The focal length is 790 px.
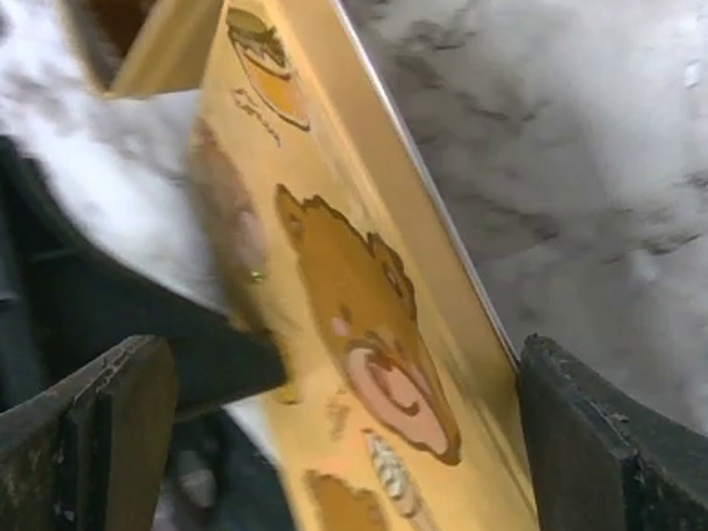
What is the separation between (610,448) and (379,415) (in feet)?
0.421

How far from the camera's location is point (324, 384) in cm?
24.9

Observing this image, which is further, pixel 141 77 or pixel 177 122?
pixel 177 122

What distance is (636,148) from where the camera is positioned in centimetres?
17.0

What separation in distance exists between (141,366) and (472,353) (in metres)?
0.061

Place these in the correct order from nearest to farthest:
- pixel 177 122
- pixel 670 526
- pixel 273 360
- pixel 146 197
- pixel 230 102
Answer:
pixel 670 526, pixel 230 102, pixel 273 360, pixel 177 122, pixel 146 197

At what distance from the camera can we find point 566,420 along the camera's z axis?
10.7cm

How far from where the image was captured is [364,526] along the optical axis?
0.257m

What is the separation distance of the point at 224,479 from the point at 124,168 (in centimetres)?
16.0

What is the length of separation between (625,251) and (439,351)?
5.3 cm

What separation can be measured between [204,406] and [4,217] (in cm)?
8.7

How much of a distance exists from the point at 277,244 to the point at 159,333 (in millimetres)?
56

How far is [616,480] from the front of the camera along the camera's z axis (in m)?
0.086

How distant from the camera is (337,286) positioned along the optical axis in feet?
0.657

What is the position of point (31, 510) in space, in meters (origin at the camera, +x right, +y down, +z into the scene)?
(-0.036, 0.028, 0.089)

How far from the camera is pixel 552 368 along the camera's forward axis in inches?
4.83

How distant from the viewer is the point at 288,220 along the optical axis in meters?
0.215

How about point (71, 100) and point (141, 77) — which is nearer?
point (141, 77)

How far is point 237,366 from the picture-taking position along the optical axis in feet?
0.880

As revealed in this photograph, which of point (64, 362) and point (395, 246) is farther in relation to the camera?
point (64, 362)

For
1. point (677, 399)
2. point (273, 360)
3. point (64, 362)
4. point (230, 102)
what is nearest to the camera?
point (677, 399)

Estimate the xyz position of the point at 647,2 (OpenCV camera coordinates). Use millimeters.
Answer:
(60, -54, 160)

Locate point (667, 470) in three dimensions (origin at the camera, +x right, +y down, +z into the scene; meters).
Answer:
(0.033, 0.021, 0.082)
